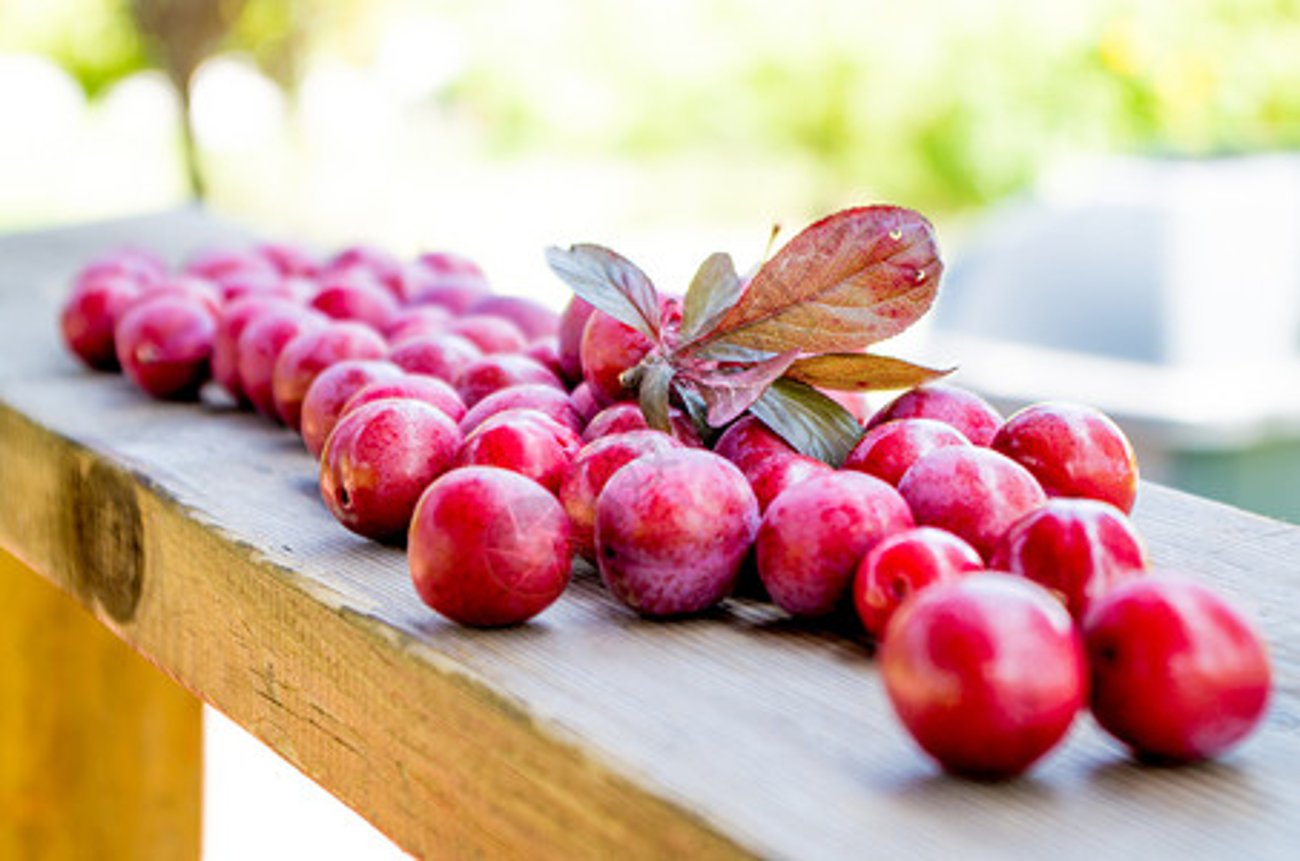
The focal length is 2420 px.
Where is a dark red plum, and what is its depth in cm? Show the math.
Position in the image: (985, 673)
Endpoints: (919, 592), (1048, 750)
Span in pixels = sqrt((1048 - 919)^2 + (750 - 592)^2) = 204 px
True span ≈ 3.6 cm
Distance from the camera = focal length * true span / span in pixels = 2420 * 3.6 / 204 = 42.7 cm
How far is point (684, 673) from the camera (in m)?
0.48
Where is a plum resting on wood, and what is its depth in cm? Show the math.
Position in the image: (675, 532)
Endpoints: (629, 604), (718, 457)
Span in pixels = sqrt((718 - 629)^2 + (604 - 457)^2) = 172 px
True span ≈ 3.6 cm
Distance from the camera = focal length * true span / span in pixels = 2420 * 3.6 / 172 = 50.7 cm
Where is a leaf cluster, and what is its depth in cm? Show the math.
Position in the image: (776, 325)
Endpoints: (581, 297), (931, 302)
Span in pixels = sqrt((931 - 581)^2 + (302 - 297)^2) = 350 px
True span ≈ 8.0 cm
Distance from the camera = focal length * true span / span in pixels = 2420 * 8.0 / 350 = 55.3 cm
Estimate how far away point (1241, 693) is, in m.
0.44
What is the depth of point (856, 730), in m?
0.45
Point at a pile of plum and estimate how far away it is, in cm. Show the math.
Position in the image: (698, 503)
Endpoints: (70, 297), (1266, 675)
Span in pixels = sqrt((1266 - 70)^2 + (675 - 297)^2) = 1254 px
True span ≈ 26.4 cm
Distance from the camera = focal length * true span / span in pixels = 2420 * 26.4 / 1254 = 50.9 cm
